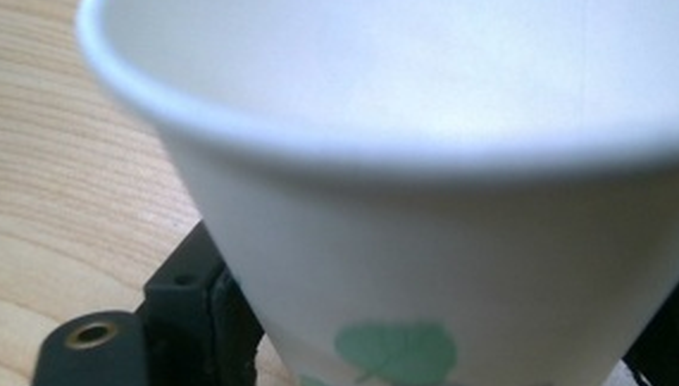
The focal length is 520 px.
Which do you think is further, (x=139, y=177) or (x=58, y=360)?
(x=139, y=177)

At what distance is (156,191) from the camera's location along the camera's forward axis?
0.487 feet

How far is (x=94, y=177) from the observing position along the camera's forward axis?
15.4cm

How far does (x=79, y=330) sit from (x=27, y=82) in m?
0.145

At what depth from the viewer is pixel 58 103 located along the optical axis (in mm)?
174

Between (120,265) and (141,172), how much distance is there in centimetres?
2.9

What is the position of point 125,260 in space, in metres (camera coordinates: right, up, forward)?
(-0.054, -0.017, 0.137)

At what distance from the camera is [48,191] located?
154mm

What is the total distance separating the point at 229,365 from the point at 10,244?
0.331 feet

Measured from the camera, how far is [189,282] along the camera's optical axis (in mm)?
72

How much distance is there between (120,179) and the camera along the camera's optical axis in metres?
0.152

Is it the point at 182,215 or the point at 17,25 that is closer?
the point at 182,215

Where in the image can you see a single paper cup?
(458, 194)

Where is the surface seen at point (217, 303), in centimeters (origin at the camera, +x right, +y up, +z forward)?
(-1.6, -1.5, 7.1)

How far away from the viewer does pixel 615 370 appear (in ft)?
0.344

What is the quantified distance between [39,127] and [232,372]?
130 mm

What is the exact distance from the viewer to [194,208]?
5.62 inches

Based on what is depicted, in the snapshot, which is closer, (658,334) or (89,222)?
(658,334)
